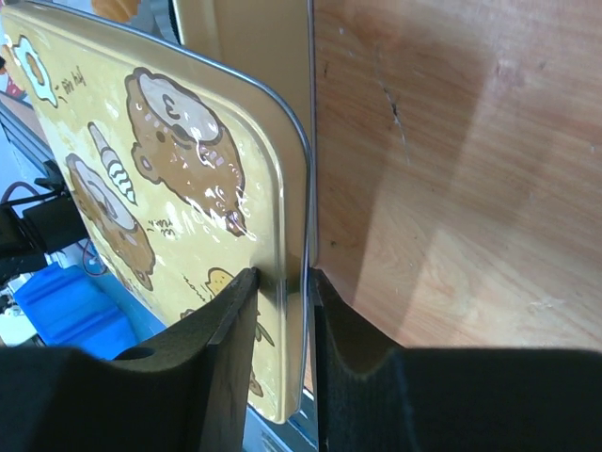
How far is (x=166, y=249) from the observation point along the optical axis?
192mm

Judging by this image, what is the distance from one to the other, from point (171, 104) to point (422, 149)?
9.0 cm

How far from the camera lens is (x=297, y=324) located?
0.518 ft

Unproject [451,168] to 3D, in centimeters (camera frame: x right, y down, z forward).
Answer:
(5.5, -2.1, 14.6)

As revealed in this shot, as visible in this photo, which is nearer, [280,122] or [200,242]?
[280,122]

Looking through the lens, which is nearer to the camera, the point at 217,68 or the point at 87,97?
the point at 217,68

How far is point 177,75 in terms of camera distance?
4.86 inches

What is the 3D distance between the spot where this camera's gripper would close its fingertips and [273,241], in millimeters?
23

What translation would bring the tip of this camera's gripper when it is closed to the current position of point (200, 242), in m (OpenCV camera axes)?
(-0.034, -0.012, 0.015)

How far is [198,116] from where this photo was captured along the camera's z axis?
4.92 inches

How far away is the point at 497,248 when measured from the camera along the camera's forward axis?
0.484 feet

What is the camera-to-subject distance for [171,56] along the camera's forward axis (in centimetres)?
12.9

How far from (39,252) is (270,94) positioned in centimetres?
46.1

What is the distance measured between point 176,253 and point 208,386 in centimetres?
12.7

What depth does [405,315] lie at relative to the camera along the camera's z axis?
0.198m

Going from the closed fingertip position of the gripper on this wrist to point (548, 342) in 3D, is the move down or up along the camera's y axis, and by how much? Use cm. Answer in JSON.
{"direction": "down", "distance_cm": 2.5}

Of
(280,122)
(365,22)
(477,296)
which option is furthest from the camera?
(477,296)

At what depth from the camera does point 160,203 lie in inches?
6.82

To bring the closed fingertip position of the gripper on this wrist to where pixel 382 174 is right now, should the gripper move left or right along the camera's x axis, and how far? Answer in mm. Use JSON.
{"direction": "right", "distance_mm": 41}

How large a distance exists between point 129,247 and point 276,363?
11.3 cm

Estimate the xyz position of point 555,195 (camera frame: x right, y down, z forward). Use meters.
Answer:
(0.079, -0.010, 0.126)

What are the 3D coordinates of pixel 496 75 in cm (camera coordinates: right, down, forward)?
(5.9, -4.6, 12.2)

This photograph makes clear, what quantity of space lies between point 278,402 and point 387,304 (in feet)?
0.231

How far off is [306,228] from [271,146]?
0.108 feet

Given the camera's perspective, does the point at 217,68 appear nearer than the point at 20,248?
Yes

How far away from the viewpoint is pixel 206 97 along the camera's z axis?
11.8 centimetres

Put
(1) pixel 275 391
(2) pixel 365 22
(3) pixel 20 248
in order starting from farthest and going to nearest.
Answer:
1. (3) pixel 20 248
2. (1) pixel 275 391
3. (2) pixel 365 22
